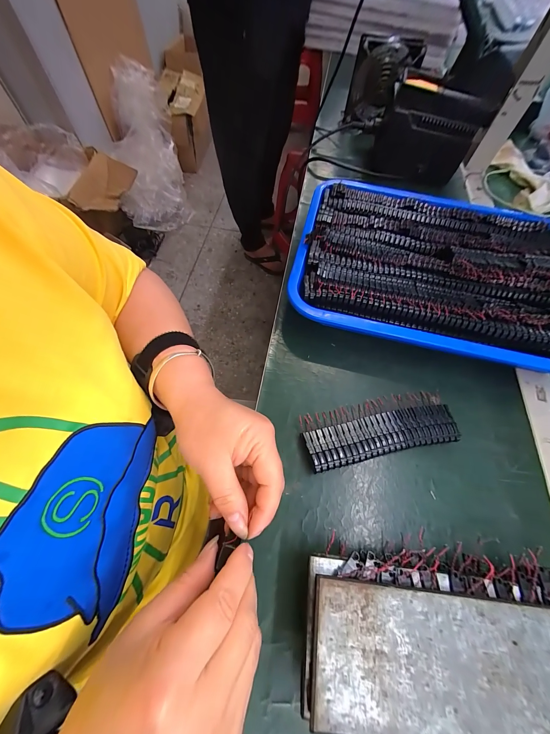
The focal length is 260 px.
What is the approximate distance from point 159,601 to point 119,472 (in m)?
0.094

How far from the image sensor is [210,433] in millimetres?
189

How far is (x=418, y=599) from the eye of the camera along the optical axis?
0.578 feet

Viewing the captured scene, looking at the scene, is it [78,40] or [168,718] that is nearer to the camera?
[168,718]

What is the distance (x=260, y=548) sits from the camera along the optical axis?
0.225m

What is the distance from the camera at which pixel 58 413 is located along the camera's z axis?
176mm

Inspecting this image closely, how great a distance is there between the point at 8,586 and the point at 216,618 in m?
0.125

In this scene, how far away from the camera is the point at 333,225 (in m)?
0.340

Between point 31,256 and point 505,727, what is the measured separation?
403 millimetres

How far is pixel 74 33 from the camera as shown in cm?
161.0

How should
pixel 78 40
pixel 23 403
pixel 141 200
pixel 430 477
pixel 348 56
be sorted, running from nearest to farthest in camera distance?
1. pixel 23 403
2. pixel 430 477
3. pixel 348 56
4. pixel 141 200
5. pixel 78 40

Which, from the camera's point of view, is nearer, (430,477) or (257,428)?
(257,428)

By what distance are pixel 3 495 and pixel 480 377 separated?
0.434m

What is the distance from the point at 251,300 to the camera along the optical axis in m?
1.304

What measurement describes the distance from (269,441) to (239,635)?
0.341 ft

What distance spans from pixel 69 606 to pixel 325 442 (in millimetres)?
218

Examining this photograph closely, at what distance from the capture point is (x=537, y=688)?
16.1 centimetres

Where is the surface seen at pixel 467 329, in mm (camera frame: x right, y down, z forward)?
(205, -39, 280)

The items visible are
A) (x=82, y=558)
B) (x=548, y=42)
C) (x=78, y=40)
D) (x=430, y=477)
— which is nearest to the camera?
(x=82, y=558)

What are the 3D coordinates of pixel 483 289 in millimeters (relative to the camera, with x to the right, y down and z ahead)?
(238, -88, 299)

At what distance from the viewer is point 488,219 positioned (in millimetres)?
354

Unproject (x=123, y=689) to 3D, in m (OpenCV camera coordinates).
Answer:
(-0.068, 0.144, 0.118)
